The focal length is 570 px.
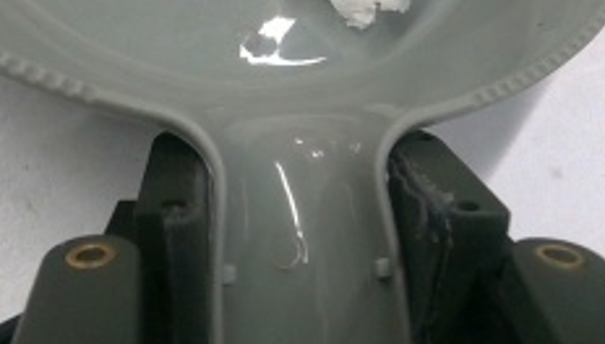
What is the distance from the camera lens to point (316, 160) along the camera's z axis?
102 mm

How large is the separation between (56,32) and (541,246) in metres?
0.097

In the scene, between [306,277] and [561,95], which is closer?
[306,277]

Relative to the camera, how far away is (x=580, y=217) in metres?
0.142

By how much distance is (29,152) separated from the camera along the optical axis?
114 mm

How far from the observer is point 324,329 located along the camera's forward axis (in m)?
0.089

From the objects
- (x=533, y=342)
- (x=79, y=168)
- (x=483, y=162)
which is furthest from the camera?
(x=483, y=162)

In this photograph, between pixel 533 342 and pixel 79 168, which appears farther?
pixel 79 168

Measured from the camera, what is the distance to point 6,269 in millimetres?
108

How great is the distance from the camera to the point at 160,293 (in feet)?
0.261

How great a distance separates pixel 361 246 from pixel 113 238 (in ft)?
0.131

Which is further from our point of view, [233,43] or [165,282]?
[233,43]

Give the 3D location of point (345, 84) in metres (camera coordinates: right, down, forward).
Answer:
(0.009, -0.019, 0.125)

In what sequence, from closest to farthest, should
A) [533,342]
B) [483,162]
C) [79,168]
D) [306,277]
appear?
[533,342] → [306,277] → [79,168] → [483,162]

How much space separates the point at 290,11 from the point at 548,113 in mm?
69

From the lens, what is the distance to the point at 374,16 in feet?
0.432

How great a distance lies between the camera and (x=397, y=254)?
3.66 inches

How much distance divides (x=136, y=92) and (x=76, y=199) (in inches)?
1.02

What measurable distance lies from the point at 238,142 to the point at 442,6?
0.062 metres

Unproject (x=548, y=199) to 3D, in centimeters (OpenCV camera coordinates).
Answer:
(5.9, 0.7, 14.1)

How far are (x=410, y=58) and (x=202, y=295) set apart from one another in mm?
75

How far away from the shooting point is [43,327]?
61 millimetres

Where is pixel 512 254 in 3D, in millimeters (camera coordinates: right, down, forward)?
(29, 12, 80)
